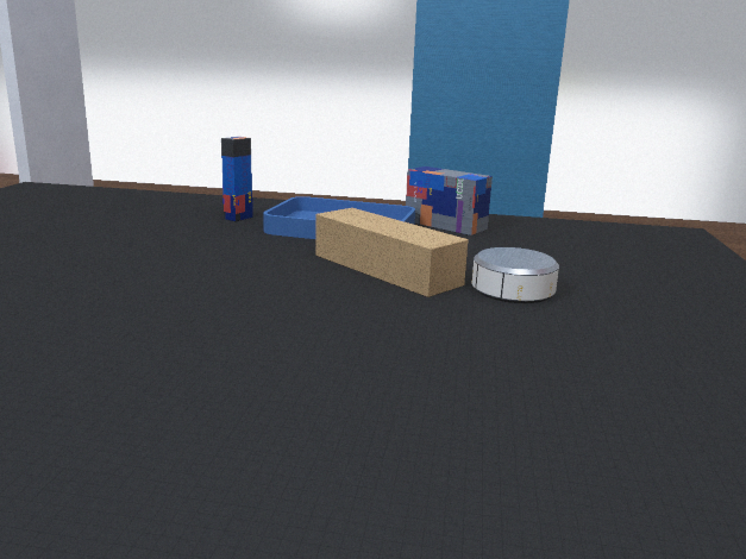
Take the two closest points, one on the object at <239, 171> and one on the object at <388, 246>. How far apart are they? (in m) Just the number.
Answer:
0.19
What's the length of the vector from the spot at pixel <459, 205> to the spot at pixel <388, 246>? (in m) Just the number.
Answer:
0.24
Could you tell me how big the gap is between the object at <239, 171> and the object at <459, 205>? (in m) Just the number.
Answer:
0.22
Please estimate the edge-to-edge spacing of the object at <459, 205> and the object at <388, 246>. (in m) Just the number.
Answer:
0.16
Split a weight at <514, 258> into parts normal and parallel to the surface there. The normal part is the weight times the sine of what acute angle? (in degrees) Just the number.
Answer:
90
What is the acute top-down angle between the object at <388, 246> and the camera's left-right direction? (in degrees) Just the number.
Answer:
46
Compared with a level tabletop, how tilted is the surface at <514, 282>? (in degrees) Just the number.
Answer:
90
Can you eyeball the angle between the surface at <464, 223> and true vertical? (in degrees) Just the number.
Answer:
0
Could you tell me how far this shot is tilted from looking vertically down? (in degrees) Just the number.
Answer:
71
